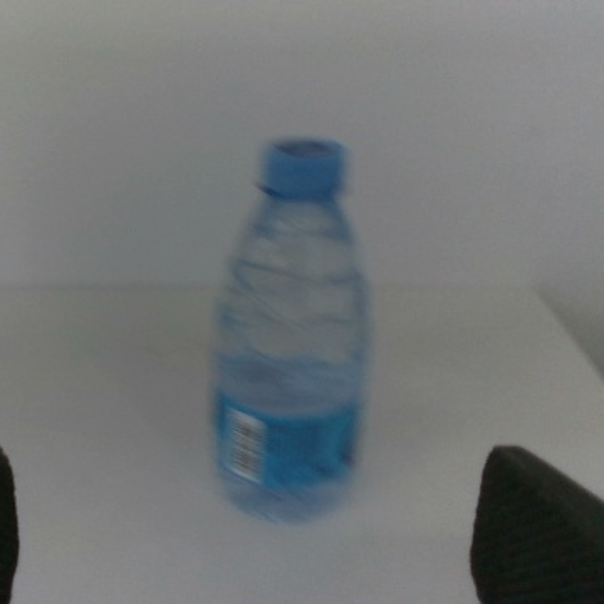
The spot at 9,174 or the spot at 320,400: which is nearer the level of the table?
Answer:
the spot at 320,400
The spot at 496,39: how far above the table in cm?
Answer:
17.1 cm
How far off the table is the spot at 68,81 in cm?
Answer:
14.9 cm
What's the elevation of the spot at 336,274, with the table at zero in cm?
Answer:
11.4 cm
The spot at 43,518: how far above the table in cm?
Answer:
0.0 cm
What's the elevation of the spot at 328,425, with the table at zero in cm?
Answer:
5.2 cm
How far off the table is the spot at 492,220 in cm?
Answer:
5.5 cm
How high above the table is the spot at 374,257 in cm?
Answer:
2.7 cm
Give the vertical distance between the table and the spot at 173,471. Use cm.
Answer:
0.0 cm
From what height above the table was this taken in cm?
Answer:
23.3 cm
